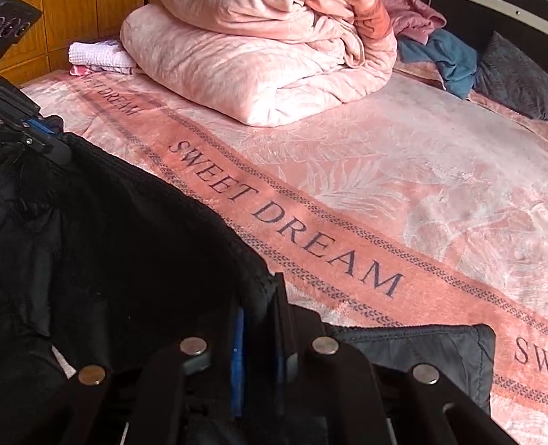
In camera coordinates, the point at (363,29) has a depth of 68.3 cm.
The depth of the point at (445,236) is 42.1 cm.
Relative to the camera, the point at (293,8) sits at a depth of 53.6 cm.
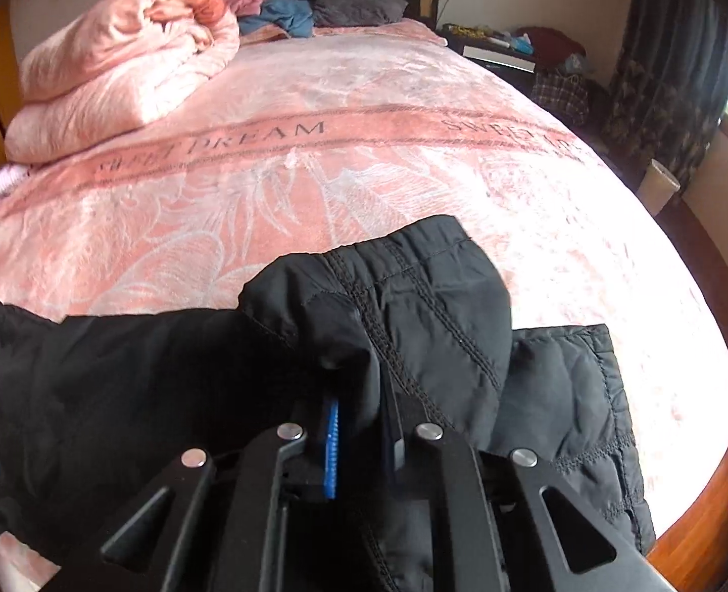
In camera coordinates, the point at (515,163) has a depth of 35.2 cm.
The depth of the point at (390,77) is 53.3 cm.
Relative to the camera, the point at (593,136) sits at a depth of 158.5 cm.
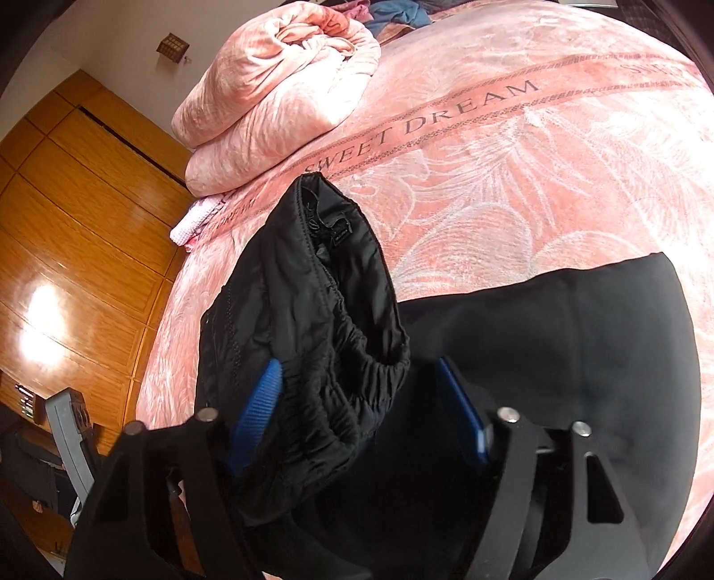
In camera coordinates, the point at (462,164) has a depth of 23.8 cm.
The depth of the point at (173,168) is 176.6 cm.
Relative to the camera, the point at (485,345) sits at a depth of 10.2 cm.
